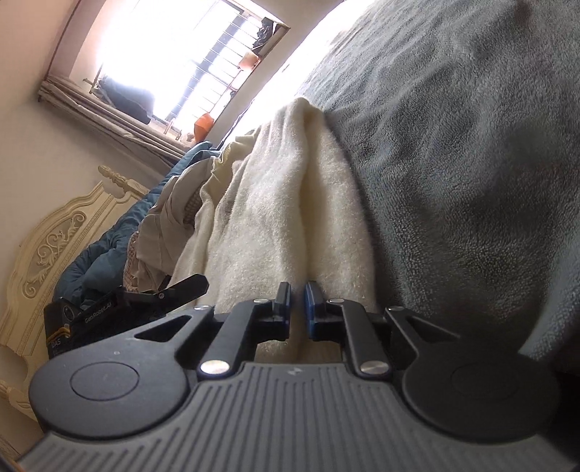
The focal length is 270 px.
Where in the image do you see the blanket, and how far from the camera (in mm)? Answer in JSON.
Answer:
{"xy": [453, 145], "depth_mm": 124}

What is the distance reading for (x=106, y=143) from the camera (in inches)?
81.27

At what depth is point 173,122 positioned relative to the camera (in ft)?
9.33

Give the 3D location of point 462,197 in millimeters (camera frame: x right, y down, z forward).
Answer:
(78, -12, 107)

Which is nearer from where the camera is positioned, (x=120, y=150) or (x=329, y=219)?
(x=329, y=219)

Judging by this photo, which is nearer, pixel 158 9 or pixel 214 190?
pixel 214 190

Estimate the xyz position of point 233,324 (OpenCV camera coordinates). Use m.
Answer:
(-0.018, 0.030, 0.076)

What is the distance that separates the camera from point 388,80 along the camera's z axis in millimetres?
218

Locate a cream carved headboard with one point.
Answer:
[47, 254]

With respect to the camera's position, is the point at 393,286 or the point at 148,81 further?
the point at 148,81

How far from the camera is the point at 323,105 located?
34.5cm

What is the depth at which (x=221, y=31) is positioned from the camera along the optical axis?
7.596 ft

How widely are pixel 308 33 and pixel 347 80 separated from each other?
2.04 meters

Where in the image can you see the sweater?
[275,218]

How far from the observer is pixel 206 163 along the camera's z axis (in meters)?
0.69

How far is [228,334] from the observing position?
2.75 inches

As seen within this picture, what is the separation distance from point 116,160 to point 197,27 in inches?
66.15

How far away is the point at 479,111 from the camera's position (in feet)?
0.38

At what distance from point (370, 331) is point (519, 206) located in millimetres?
80

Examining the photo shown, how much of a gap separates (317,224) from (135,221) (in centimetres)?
120.2
